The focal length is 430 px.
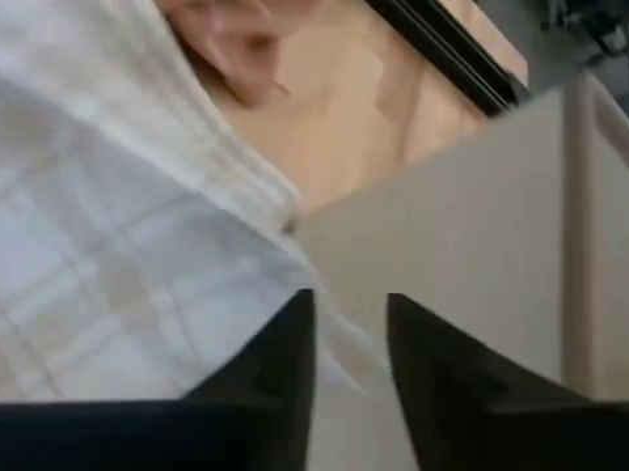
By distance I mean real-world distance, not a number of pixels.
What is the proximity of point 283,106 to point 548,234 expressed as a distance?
0.809 feet

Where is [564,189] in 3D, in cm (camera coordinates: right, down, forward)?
(9.2, -1.7, 15.7)

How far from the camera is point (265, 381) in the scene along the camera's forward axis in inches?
2.43

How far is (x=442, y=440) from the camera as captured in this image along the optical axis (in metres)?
0.070

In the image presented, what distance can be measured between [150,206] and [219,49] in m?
0.119

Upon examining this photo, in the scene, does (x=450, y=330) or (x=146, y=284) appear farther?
(x=146, y=284)

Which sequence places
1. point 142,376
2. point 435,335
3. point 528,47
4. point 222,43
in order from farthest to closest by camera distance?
point 528,47
point 222,43
point 142,376
point 435,335

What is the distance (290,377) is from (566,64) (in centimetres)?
365.0

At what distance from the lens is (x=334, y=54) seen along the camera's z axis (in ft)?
1.310

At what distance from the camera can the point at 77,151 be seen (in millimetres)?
240

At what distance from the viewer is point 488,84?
1.672 feet

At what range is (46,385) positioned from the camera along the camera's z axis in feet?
0.662

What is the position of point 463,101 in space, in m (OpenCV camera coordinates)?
(0.184, -0.166, 0.525)

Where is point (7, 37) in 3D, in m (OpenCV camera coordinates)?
(-0.166, -0.107, 0.225)

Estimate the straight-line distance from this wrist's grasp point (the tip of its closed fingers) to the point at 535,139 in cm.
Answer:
12.2

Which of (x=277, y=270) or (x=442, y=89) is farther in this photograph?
(x=442, y=89)

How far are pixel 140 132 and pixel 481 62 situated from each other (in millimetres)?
421

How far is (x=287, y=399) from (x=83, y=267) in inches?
8.13

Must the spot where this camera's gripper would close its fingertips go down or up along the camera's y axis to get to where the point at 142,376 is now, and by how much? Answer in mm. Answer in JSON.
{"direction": "down", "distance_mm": 58}

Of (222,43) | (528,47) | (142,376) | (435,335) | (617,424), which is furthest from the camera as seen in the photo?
(528,47)

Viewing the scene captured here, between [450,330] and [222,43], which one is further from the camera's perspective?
[222,43]

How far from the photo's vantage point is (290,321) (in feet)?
0.280

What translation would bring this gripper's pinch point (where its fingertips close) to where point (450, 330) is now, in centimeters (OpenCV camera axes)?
(1.7, 0.0, -2.5)

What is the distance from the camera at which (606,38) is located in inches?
115.85

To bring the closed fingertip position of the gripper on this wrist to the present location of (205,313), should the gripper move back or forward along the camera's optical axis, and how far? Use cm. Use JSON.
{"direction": "forward", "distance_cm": 14.8}

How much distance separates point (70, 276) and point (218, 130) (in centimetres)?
13.9

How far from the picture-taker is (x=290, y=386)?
0.062 metres
